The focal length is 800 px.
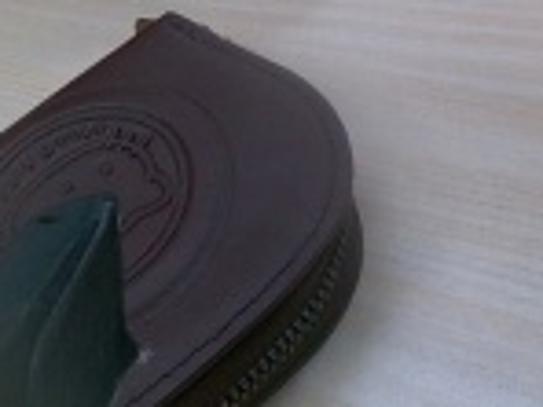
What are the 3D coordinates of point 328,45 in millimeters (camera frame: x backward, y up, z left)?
(-207, 41, -15)

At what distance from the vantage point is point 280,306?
143mm

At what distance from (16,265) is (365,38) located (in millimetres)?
141

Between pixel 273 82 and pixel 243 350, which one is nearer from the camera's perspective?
pixel 243 350

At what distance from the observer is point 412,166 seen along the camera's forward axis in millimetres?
179

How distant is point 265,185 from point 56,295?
0.08 meters

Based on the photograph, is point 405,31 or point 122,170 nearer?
point 122,170

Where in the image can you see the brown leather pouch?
(137, 236)

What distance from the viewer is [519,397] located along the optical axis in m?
0.14

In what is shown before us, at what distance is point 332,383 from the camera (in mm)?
157

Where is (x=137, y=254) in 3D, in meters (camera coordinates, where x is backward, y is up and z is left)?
(-0.152, -0.010, 0.025)

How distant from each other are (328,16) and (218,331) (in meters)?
0.11

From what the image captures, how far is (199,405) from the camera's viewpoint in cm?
14.2

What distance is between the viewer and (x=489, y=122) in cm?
18.0

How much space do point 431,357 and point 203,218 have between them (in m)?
0.05

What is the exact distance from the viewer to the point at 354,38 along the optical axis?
20.5 cm

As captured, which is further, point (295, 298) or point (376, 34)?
point (376, 34)

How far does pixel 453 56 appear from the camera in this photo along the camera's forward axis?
0.19 meters
